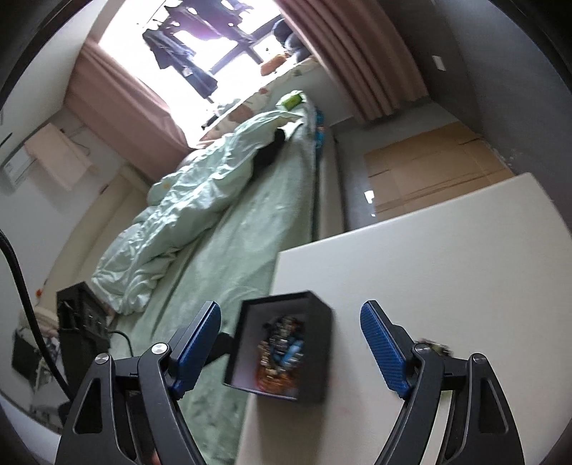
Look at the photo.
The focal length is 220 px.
<question>Need depth of point [307, 156] from the camera. In mm, please.</question>
<answer>About 716 mm.</answer>
<question>Tell me: point [248, 106] or point [348, 316], which is nearer the camera?</question>
<answer>Point [348, 316].</answer>
<question>How far is point [136, 233] from where the picture was taken in mm?</question>
<answer>About 1062 mm.</answer>
<question>Give an estimate of the distance between point [248, 106] and point [195, 327]. In mm, please.</question>
<answer>About 1699 mm.</answer>
<question>Quick one: depth of point [195, 327] in mm?</question>
<answer>About 86 mm.</answer>
<question>How far away does point [317, 86] sit from the point where this was shot in mm?</question>
<answer>About 1197 mm.</answer>
<question>Need depth of point [355, 429] from the camera. In mm, please.</question>
<answer>About 148 mm.</answer>
<question>Measure the straight-line distance from point [348, 316] to point [136, 233]. In mm, please.</question>
<answer>About 1278 mm.</answer>
